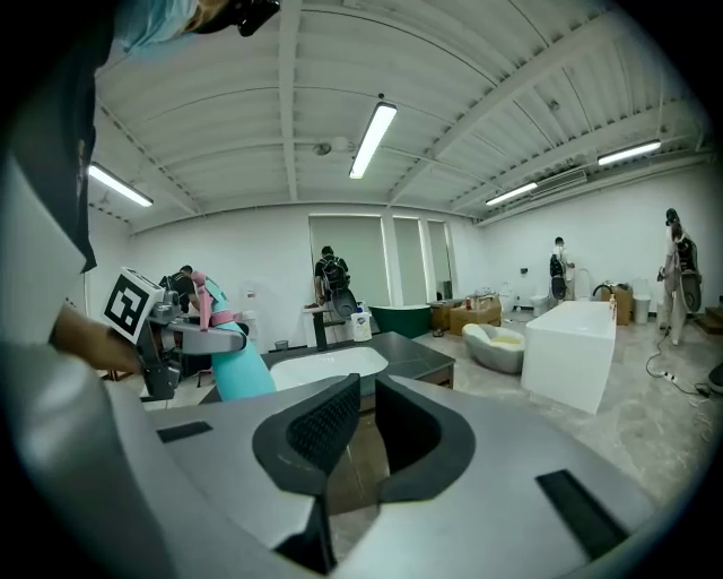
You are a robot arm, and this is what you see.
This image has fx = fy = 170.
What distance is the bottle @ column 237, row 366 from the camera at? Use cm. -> 17.7
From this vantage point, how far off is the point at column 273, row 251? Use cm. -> 282.6
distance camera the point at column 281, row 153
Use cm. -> 183.6
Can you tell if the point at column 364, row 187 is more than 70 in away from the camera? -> Yes
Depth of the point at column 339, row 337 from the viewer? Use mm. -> 2529
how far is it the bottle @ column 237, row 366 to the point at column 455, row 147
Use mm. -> 3214
